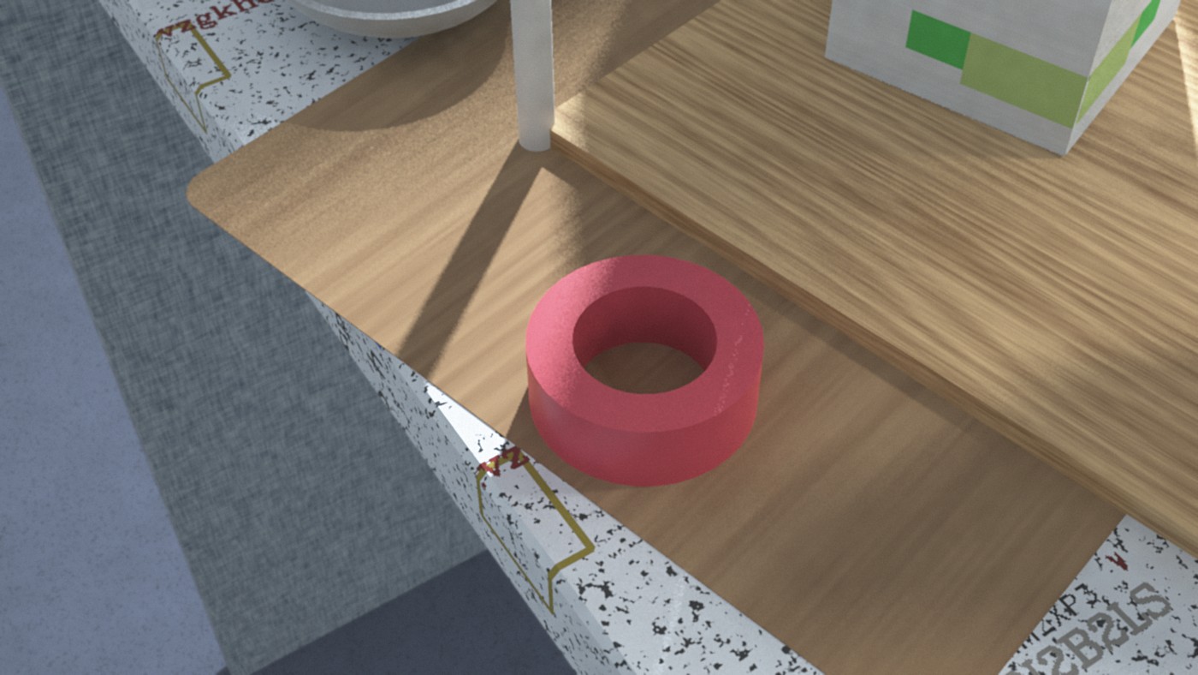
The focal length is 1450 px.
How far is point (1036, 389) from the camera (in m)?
0.325
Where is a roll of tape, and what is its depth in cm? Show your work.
Pixel: (643, 423)
Edges: (527, 370), (761, 370)
Size in the image = 761 - 527 = 234 px
Actual size ~ 5.0 cm
Distance from the camera = focal length * actual size / size in the image = 1450 * 5.0 / 234 = 31.0 cm
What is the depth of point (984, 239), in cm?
35.7
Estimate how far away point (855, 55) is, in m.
0.399
